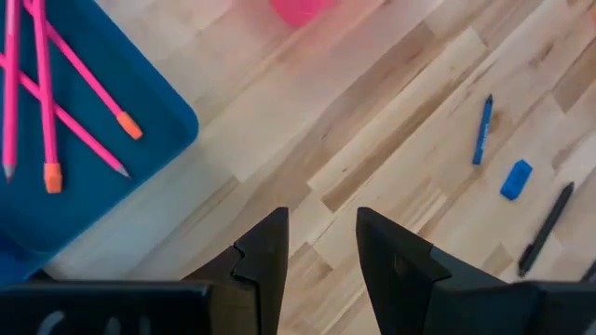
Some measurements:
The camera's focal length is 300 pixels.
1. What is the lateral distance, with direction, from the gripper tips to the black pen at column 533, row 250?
0.29 metres right
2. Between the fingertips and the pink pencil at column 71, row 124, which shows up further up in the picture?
the pink pencil at column 71, row 124
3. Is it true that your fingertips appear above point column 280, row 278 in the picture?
yes
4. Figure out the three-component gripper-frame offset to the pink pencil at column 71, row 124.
0.21 metres left, 0.01 metres up, 0.16 metres forward
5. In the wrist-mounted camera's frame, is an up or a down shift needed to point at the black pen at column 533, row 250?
down
